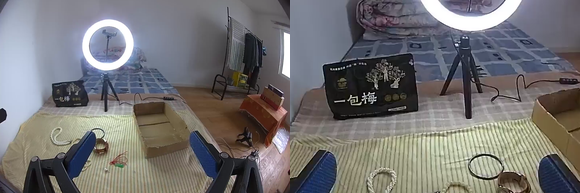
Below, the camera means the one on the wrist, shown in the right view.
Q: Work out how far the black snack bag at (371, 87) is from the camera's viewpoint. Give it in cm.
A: Roughly 60.6 cm.
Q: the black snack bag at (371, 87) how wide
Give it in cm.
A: I'd put it at 15.0 cm.
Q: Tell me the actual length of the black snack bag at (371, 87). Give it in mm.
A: It's 238 mm long.
